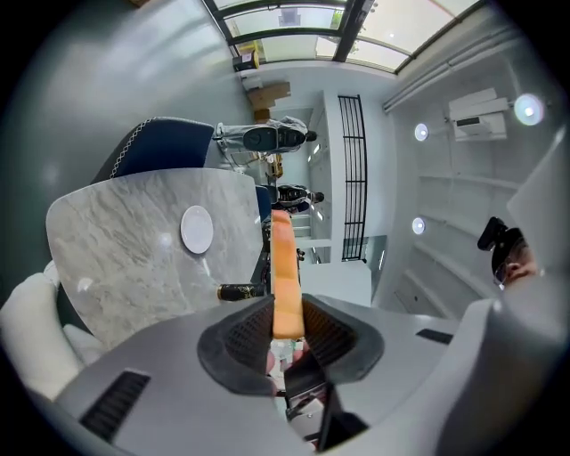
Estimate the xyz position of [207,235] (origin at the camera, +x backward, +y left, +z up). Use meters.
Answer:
(-0.468, 0.298, -0.027)

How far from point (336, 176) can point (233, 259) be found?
408.9 centimetres

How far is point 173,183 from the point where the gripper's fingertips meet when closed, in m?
0.410

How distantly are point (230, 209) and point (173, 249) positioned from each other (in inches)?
14.85

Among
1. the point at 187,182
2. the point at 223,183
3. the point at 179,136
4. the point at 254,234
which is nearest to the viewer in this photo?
the point at 179,136

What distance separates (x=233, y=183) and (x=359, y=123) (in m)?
4.654

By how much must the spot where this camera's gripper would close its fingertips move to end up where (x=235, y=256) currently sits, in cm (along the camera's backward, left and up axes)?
(-62.6, 29.5, -10.5)

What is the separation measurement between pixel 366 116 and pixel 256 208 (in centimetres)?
464.1

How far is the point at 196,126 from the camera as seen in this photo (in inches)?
11.37

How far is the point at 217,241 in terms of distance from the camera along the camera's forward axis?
55.5cm

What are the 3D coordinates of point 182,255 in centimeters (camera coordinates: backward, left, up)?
(-34.8, 31.6, -8.1)

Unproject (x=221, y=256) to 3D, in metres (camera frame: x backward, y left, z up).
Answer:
(-0.582, 0.298, -0.132)

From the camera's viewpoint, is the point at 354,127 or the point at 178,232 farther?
the point at 354,127

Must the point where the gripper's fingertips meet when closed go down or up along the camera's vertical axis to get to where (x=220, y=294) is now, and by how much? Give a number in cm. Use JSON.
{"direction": "down", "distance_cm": 22.1}

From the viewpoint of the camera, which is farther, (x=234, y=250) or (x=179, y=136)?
(x=234, y=250)

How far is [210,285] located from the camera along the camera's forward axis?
1.579ft

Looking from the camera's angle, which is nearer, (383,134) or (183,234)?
(183,234)

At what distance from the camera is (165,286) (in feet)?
0.905

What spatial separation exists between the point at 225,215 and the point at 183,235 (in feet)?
0.897

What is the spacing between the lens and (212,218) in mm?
508

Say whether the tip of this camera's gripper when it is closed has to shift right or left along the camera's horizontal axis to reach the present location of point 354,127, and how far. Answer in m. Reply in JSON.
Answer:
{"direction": "right", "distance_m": 2.106}

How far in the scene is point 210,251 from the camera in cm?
50.1

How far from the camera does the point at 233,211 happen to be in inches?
27.47

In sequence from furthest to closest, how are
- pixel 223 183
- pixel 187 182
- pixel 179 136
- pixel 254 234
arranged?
pixel 254 234 > pixel 223 183 > pixel 187 182 > pixel 179 136

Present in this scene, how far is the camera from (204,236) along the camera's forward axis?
0.452 meters

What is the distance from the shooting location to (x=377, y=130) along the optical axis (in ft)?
10.259

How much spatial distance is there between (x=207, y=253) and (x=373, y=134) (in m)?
5.018
